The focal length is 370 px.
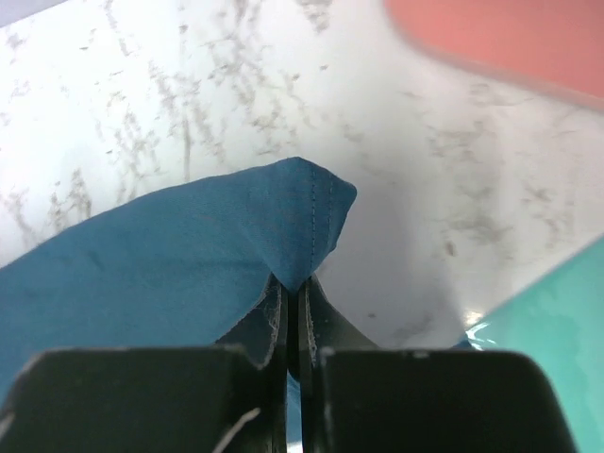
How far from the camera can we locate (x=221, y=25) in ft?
1.224

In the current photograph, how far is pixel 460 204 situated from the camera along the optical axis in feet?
0.929

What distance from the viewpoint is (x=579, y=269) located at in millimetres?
253

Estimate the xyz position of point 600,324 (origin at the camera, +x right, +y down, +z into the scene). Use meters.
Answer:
(0.203, 0.065, 0.247)

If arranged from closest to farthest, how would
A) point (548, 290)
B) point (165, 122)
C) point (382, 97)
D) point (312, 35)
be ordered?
point (548, 290)
point (382, 97)
point (312, 35)
point (165, 122)

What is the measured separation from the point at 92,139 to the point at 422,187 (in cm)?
36.5

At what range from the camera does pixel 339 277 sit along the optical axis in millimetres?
310

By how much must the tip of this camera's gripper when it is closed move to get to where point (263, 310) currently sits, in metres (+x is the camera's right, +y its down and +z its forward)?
(-0.008, 0.002, -0.049)

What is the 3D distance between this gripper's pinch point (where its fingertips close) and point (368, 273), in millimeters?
165

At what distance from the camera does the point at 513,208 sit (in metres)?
0.270

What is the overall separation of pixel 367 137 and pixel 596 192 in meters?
0.169

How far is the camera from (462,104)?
0.288 meters

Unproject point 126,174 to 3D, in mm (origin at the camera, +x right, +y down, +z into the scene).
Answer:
(-188, -58, 399)

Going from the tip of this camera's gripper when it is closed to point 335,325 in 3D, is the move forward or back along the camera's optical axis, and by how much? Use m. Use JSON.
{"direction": "back", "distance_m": 0.059}

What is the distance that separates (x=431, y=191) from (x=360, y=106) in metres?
0.095

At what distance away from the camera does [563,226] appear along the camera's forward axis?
0.259 metres

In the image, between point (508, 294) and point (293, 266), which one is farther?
point (508, 294)

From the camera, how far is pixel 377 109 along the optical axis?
0.311 m

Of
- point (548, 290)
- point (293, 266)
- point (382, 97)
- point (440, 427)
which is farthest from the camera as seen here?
point (382, 97)

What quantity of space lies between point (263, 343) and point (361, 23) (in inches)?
12.79

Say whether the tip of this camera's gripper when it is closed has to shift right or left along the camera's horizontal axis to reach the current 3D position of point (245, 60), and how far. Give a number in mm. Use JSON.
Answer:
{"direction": "left", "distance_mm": 51}

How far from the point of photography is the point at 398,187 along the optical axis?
0.984ft

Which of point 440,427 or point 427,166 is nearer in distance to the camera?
point 440,427

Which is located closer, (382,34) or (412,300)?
(412,300)

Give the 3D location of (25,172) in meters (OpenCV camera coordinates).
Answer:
(-0.344, -0.069, 0.456)

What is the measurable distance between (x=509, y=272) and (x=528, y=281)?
1.4 cm

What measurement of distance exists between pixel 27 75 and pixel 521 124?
0.564 meters
